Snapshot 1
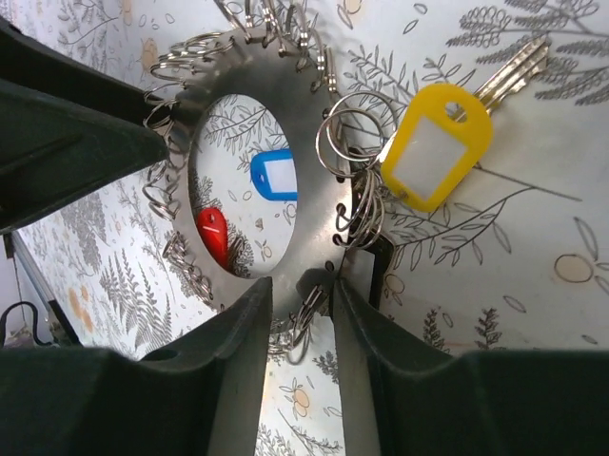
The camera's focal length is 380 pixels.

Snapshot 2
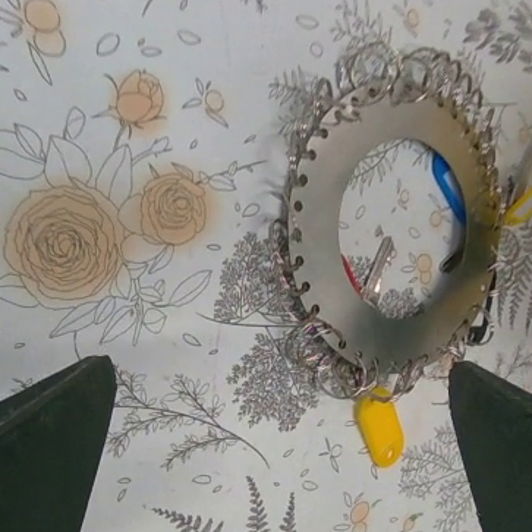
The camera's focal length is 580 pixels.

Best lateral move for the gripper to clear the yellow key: left.
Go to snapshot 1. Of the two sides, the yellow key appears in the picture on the right.
